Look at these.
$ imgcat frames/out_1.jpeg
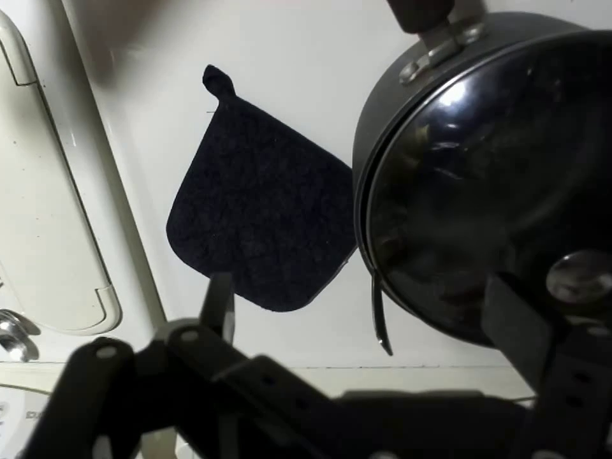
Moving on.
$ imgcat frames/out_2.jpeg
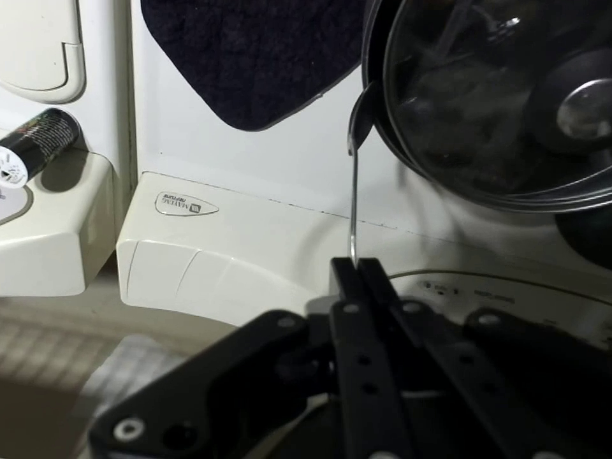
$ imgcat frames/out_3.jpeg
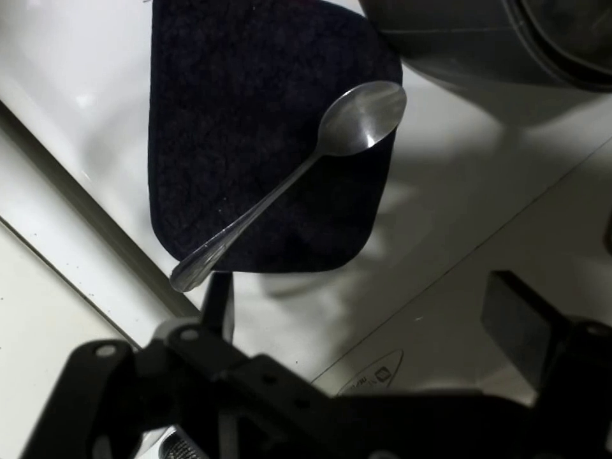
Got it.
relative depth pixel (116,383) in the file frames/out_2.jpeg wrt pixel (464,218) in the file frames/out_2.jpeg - 21.4 centimetres
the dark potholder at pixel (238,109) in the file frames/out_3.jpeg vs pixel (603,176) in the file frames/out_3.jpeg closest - the dark potholder at pixel (238,109) in the file frames/out_3.jpeg
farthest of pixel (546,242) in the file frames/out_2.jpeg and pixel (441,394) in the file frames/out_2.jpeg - pixel (546,242) in the file frames/out_2.jpeg
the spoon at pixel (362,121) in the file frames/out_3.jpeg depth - 28.1 centimetres
